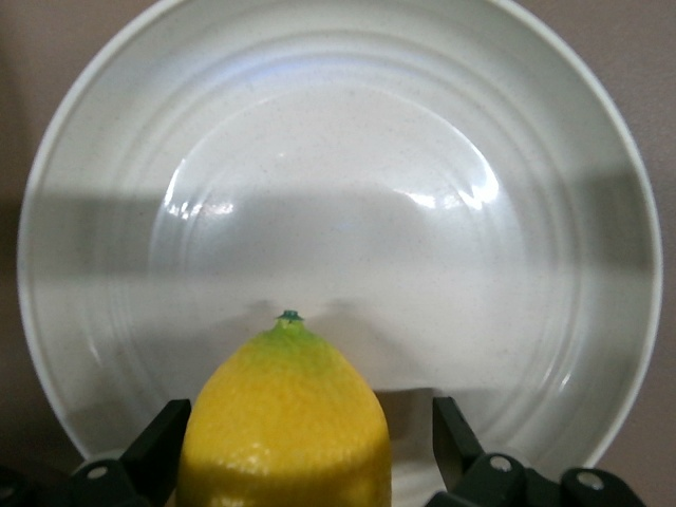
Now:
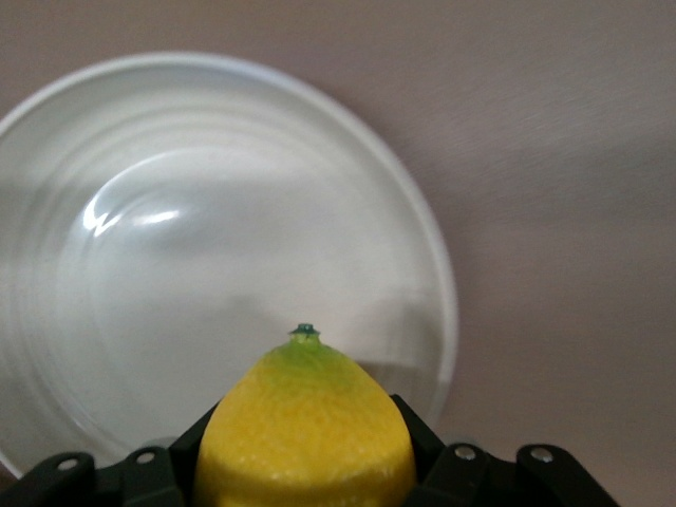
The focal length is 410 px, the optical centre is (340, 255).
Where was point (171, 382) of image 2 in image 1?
hidden
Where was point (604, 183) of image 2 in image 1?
out of view
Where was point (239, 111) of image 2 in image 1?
[395, 39]
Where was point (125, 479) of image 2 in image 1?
on the gripper
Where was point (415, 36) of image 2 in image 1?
out of view
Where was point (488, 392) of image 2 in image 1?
[651, 391]
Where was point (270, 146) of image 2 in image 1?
[424, 83]
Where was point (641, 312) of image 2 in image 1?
out of view
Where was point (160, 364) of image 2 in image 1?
hidden
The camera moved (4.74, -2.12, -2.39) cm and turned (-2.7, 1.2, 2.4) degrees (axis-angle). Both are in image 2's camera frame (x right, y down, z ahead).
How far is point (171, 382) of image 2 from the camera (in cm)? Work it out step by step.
Same point in image 1: hidden, so can't triangulate
Depth ≈ 17.3 cm
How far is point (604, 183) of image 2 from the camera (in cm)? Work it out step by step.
Same point in image 1: out of view, so can't triangulate
Depth ≈ 15.8 cm
